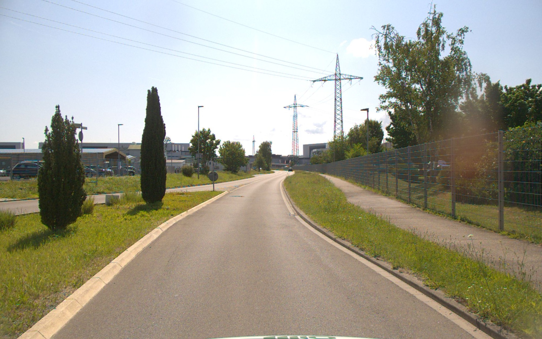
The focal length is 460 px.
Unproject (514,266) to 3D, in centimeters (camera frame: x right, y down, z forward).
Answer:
(352, 139, 671)

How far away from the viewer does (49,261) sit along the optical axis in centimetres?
725

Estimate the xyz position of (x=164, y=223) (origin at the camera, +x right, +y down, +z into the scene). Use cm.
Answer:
(-304, 147, 1250)

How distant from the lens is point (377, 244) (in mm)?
8231

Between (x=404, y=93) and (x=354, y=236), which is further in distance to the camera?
(x=404, y=93)

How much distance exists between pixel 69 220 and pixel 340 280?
6624 millimetres

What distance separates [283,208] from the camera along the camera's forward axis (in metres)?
17.8

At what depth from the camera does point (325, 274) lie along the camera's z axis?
6702mm

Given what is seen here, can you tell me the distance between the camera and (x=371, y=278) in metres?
6.45

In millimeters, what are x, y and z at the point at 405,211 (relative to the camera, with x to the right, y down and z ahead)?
(4163, 1361, 14570)

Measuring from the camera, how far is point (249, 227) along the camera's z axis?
476 inches

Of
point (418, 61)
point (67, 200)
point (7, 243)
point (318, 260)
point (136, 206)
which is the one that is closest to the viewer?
point (318, 260)

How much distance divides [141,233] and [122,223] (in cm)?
162

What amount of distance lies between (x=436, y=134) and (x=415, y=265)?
1837cm

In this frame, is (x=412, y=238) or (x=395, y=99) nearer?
(x=412, y=238)

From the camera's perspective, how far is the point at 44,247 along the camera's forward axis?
8.52m

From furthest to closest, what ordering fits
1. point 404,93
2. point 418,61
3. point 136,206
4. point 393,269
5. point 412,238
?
point 404,93 > point 418,61 > point 136,206 > point 412,238 > point 393,269

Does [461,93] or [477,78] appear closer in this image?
[477,78]

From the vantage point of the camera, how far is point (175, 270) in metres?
7.03

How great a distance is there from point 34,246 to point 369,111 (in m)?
25.4

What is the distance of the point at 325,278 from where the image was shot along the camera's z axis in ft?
21.5

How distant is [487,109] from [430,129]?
18.4 meters

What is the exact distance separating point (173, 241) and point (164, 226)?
1.90 meters
